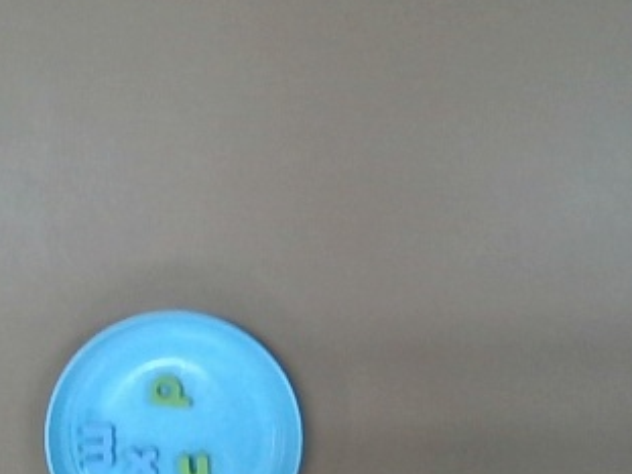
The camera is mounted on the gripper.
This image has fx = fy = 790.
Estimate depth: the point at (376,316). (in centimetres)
About 63.7 cm.
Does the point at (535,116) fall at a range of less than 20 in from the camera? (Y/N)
N.
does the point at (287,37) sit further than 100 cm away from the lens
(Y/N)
N.
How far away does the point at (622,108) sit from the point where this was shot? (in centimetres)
About 66.4 cm.
